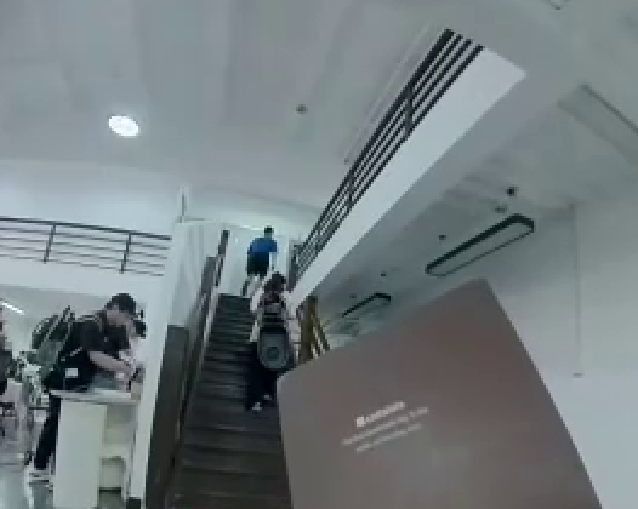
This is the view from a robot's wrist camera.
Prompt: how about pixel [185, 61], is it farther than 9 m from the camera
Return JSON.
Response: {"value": false}

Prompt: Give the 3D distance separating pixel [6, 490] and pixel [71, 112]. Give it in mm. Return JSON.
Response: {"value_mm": 5775}

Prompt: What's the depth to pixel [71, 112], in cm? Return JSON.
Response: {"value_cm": 558.1}

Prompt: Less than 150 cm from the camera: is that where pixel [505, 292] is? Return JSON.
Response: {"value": false}

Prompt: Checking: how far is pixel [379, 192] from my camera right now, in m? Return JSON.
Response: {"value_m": 3.049}

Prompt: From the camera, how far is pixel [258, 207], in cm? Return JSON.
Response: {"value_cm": 699.8}

